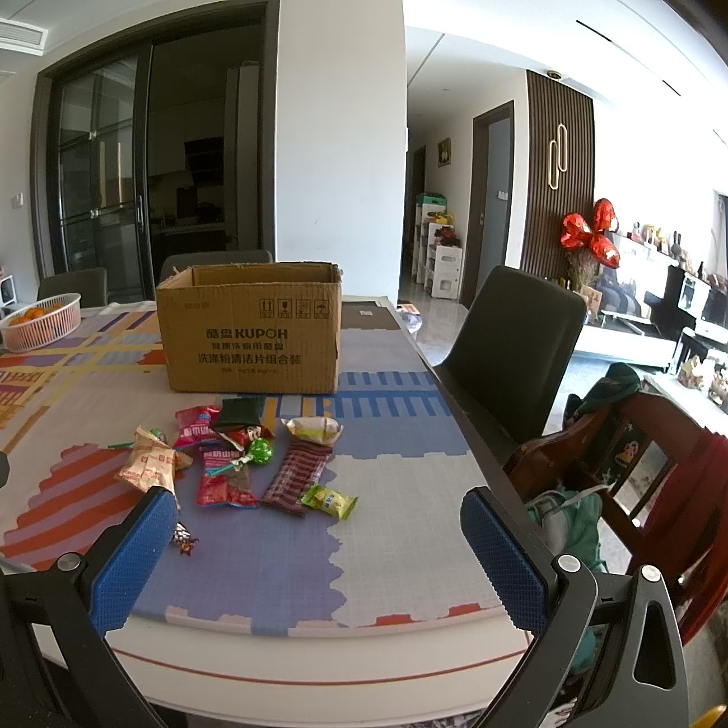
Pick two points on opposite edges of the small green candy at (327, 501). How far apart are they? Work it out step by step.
Physical size ≈ 4.3 cm
Opposite edges: (305, 493), (352, 510)
Size in pixels = √((352 − 305)² + (510 − 493)²) = 50 px
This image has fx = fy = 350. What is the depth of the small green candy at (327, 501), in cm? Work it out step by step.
Distance = focal length × physical size ÷ size in pixels = 350 × 4.3 ÷ 50 = 30.1 cm
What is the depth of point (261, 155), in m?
1.317
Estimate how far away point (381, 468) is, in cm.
34.0
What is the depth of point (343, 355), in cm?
56.7
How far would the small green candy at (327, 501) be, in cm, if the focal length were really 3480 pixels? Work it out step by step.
Distance = focal length × physical size ÷ size in pixels = 3480 × 4.3 ÷ 50 = 299.3 cm
